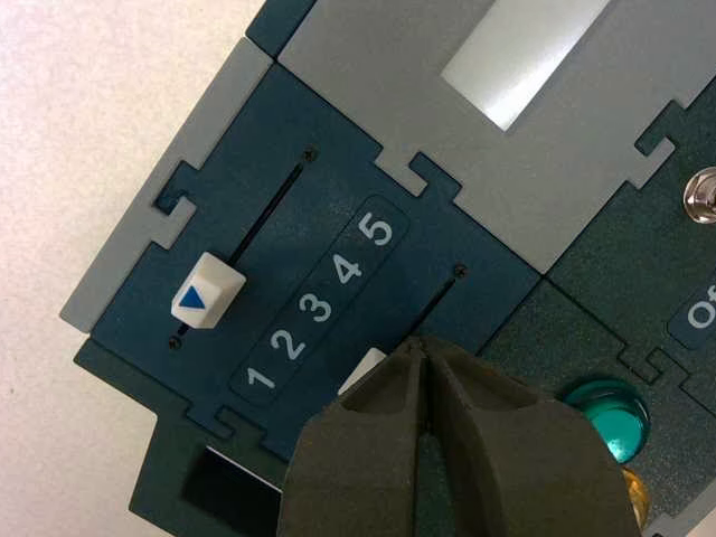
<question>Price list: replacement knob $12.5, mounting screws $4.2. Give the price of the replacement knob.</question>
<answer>$12.5</answer>
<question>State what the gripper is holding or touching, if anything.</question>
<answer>Apparently a white slider knob</answer>
<question>Tell me how far into the scene point (519, 341) sits, measured from the camera. (in inches)</question>
<answer>Approximately 5.9 inches.</answer>
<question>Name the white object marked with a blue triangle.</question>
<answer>A slider knob</answer>
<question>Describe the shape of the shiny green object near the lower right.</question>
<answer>It is round and domed.</answer>
<question>Which has more distance from the camera: point (8, 282) or point (310, 147)?</question>
<answer>Point (8, 282) is further away.</answer>
<question>Find the distance between the blue triangle at (190, 299) and the camera. (in inches)</question>
<answer>5.3 inches, roughly.</answer>
